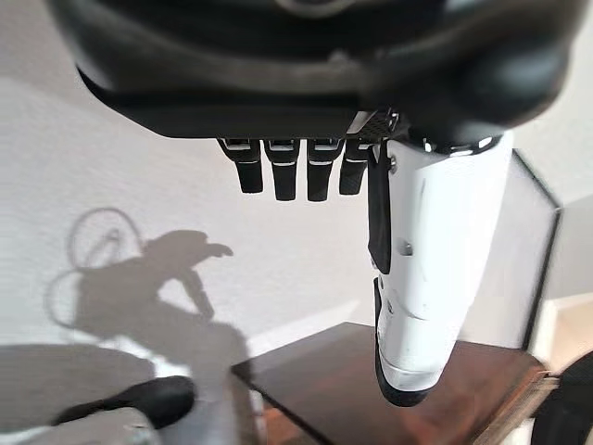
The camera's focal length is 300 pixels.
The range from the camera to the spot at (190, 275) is 495 mm.
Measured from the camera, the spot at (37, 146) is 404 mm away.
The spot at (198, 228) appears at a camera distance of 513 mm.
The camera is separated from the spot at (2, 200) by 378 mm.
